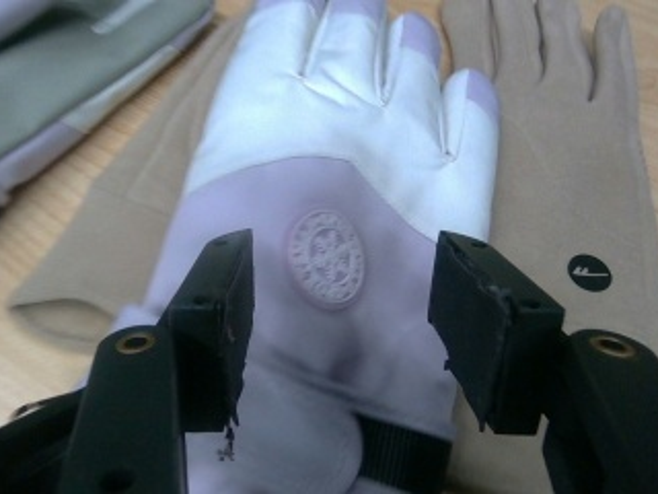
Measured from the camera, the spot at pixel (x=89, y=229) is 17 cm away.
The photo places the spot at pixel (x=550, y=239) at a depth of 17 cm.
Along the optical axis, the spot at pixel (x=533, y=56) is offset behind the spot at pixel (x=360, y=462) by 10 cm.
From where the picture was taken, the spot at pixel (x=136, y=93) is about 21 cm away.
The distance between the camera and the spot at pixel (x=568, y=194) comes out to 18 cm.
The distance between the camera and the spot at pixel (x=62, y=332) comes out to 16 cm.
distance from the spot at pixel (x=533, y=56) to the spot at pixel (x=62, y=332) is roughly 23 cm
